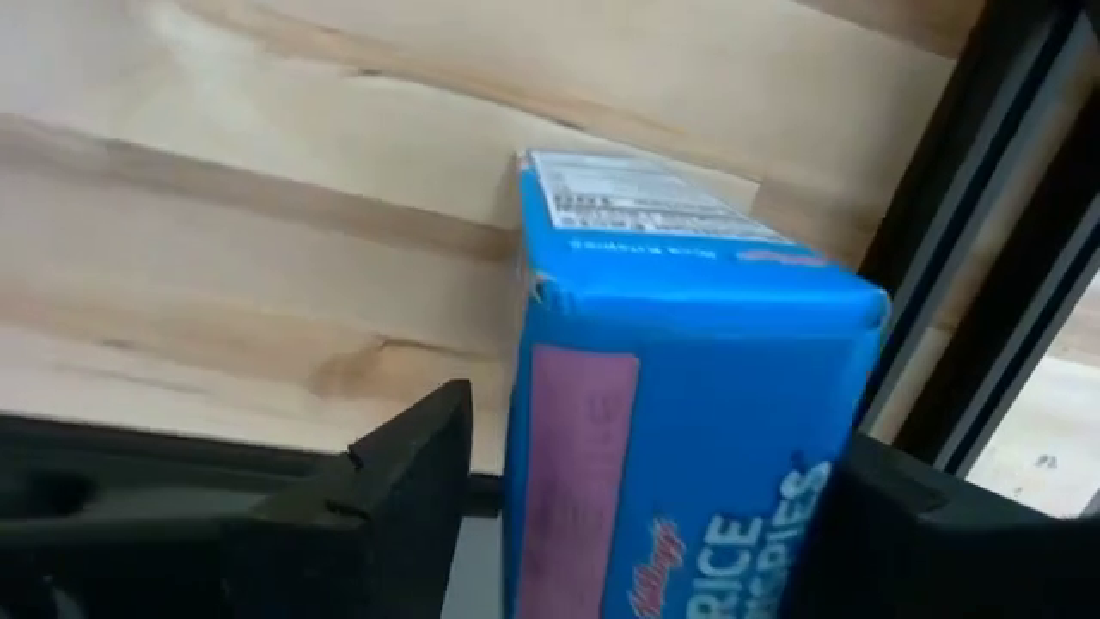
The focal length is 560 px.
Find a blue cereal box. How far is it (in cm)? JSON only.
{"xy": [688, 413], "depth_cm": 6.3}
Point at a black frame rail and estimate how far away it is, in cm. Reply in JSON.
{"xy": [1014, 258], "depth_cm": 20.3}
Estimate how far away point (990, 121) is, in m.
0.17
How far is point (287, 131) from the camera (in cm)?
15.4
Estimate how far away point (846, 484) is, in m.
0.07
